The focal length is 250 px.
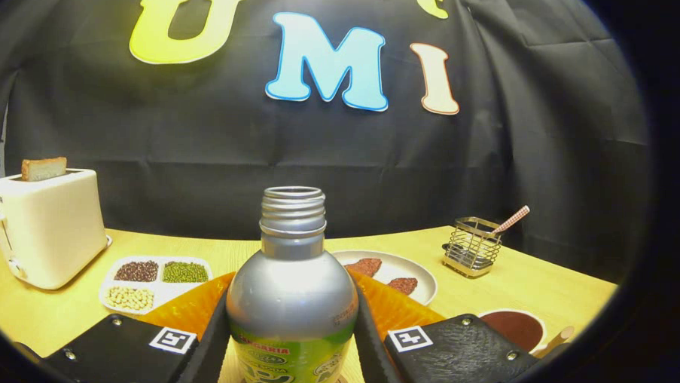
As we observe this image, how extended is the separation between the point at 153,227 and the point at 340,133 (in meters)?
0.535

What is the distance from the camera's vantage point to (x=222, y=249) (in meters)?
0.401

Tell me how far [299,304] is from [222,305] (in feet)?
0.140

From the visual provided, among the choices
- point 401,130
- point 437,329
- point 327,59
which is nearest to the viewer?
point 437,329

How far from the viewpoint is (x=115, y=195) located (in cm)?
39.7

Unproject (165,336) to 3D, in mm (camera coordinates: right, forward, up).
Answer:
(-59, 57, -63)

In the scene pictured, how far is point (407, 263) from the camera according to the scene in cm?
38.4

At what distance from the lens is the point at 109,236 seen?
316mm

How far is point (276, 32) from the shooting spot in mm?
499

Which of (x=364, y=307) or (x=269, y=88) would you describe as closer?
(x=364, y=307)

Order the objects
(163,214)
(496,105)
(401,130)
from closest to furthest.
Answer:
(163,214)
(401,130)
(496,105)

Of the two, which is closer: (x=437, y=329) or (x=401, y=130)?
(x=437, y=329)

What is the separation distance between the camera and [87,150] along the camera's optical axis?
0.341 meters

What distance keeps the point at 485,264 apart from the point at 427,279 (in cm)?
15.7

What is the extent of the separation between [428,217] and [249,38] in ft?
2.680

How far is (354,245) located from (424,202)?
0.365 metres

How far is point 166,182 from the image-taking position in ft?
1.481

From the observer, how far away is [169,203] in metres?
0.460

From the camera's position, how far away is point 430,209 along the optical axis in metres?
0.807

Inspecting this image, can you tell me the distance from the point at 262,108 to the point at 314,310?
537 mm

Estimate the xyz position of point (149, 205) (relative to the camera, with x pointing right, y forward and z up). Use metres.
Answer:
(-0.427, 0.440, -0.044)

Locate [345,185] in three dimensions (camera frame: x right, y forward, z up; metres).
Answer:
(0.014, 0.643, 0.019)

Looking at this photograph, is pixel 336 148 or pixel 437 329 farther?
pixel 336 148
